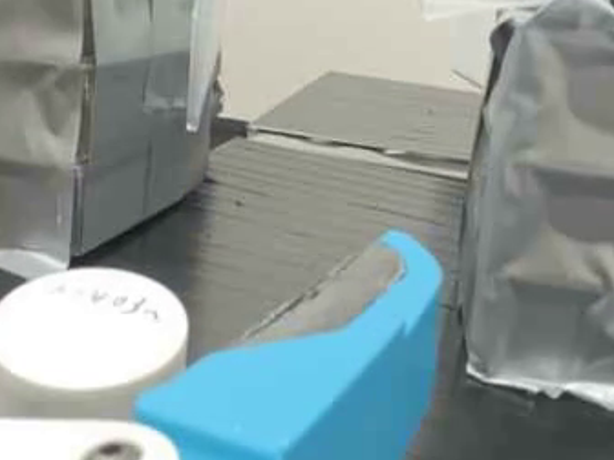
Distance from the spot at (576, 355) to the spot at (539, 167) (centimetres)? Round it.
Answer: Approximately 6 centimetres
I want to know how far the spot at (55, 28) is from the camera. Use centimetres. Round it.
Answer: Approximately 28 centimetres
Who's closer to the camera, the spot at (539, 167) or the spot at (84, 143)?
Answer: The spot at (539, 167)
